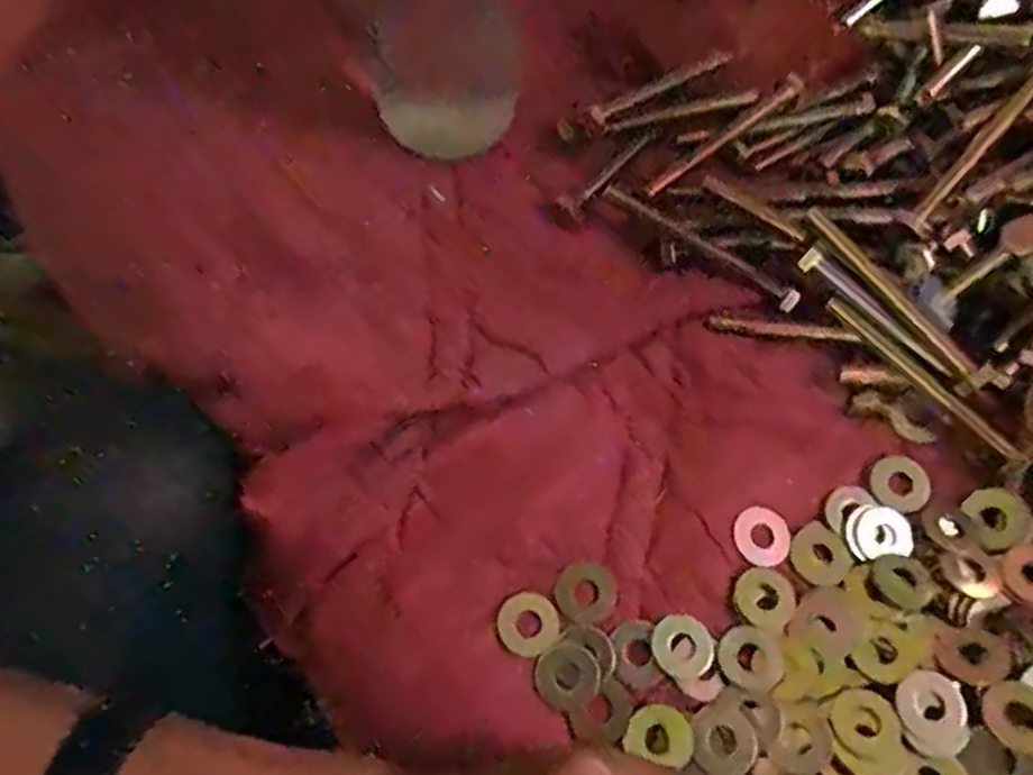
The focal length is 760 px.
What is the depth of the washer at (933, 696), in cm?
28.7
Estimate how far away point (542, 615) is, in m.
0.304
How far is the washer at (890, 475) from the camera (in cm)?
33.1
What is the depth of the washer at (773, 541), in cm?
32.1
